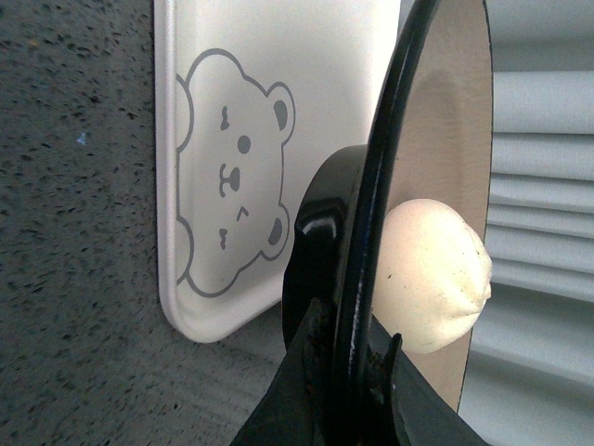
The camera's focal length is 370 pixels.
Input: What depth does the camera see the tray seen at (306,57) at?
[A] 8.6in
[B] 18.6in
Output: [A]
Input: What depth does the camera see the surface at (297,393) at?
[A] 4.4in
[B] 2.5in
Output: [B]
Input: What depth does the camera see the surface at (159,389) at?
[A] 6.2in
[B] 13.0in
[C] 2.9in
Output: [A]
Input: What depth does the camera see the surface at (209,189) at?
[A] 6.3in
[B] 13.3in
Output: [A]
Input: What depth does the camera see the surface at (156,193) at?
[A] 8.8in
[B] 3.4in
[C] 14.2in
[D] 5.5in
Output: [D]
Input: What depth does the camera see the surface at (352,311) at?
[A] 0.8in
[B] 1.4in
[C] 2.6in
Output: [C]
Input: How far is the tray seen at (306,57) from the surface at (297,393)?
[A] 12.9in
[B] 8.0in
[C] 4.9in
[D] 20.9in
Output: [B]
